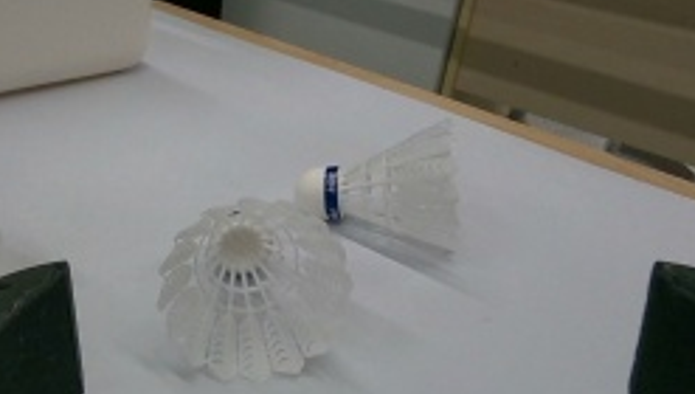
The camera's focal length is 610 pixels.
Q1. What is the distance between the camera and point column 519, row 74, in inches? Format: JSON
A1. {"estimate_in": 59.9}

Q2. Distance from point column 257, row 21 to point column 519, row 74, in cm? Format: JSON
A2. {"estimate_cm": 78.6}

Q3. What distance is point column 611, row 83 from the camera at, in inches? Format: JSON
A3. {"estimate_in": 55.7}

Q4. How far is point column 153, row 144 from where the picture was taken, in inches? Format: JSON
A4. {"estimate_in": 14.0}

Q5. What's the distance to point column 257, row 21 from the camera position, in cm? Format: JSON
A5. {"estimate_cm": 185.0}

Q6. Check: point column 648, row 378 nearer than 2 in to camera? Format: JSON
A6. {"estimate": false}

